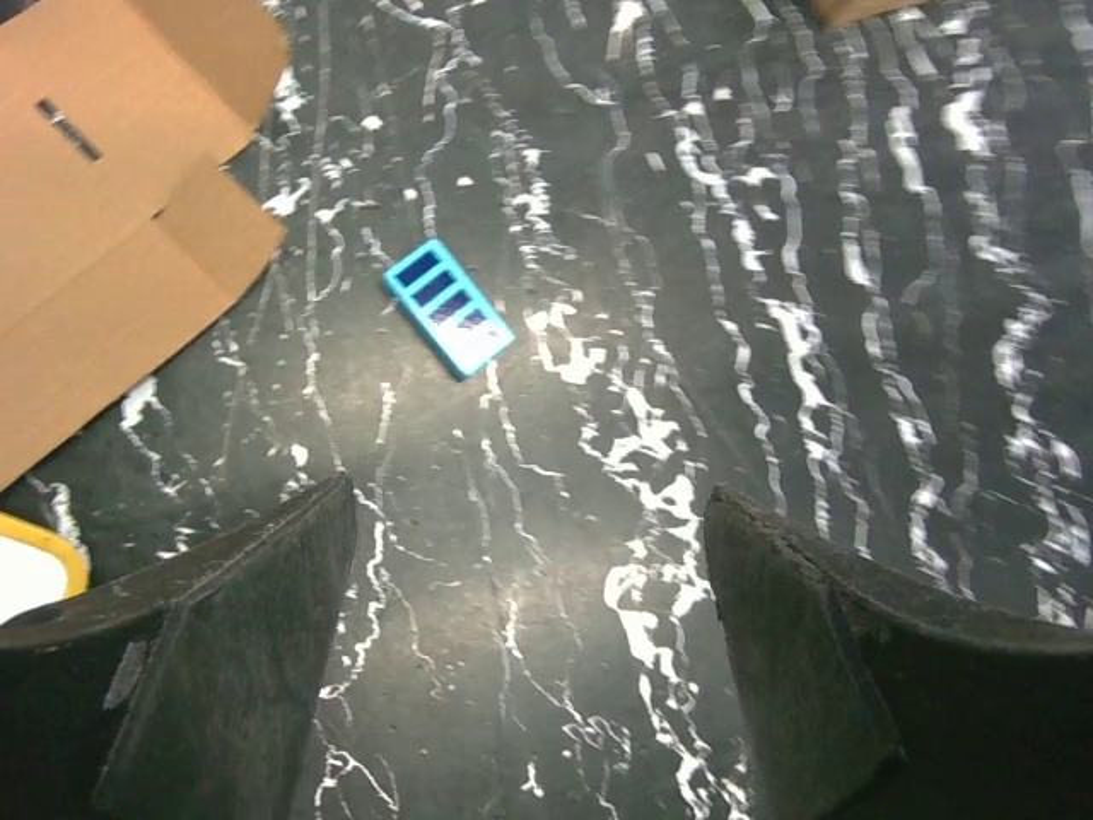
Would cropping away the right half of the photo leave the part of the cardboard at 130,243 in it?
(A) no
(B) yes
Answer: B
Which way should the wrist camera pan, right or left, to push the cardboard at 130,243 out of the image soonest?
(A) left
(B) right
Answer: B
